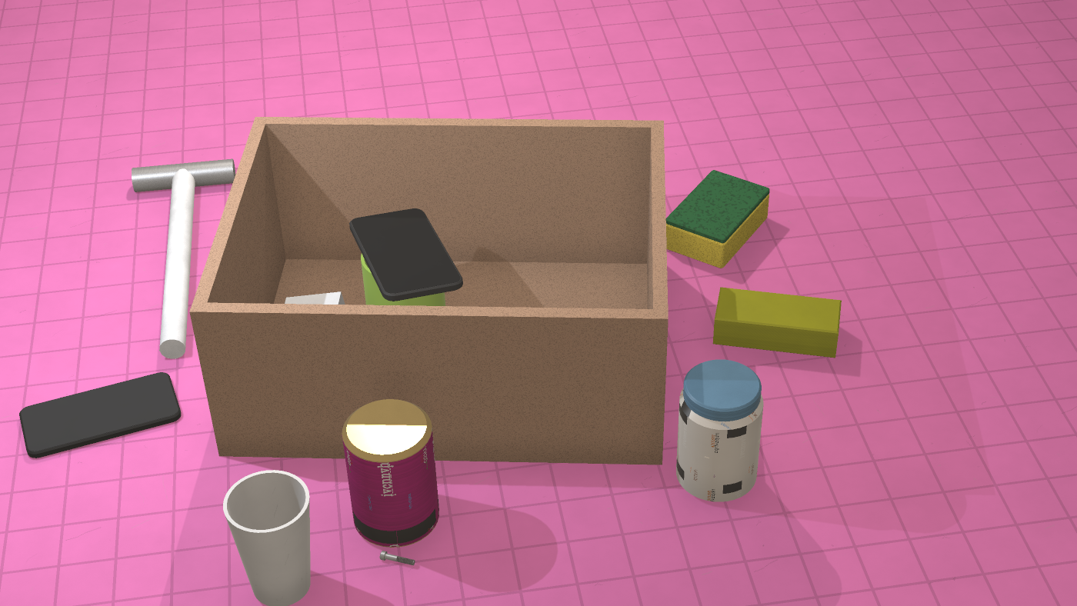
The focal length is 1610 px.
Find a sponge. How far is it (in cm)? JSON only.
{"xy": [717, 218], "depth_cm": 165.2}
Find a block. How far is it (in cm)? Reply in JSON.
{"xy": [777, 322], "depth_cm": 153.2}
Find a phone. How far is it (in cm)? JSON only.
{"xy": [405, 254], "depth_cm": 150.4}
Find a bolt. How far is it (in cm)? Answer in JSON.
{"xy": [395, 558], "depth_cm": 134.8}
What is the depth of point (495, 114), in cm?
188.5
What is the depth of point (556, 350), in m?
1.354
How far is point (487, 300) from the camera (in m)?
1.615
